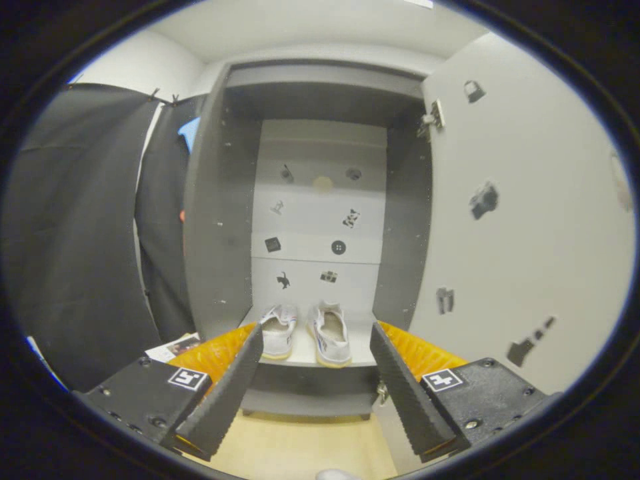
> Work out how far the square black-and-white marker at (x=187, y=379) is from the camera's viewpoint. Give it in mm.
61 mm.
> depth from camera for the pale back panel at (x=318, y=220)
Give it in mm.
Depth: 534 mm.
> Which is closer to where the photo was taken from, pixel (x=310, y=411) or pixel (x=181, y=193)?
Pixel (x=310, y=411), it seems.
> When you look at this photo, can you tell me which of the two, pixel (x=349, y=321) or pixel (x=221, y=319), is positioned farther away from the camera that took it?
Pixel (x=349, y=321), it's more distant.
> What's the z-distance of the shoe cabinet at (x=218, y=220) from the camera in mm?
Its depth is about 345 mm.
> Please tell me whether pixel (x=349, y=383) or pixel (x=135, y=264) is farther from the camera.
That's pixel (x=135, y=264).
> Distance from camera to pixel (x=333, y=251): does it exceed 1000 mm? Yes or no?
No.
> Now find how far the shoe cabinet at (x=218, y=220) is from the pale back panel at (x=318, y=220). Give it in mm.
Straight line: 254 mm.
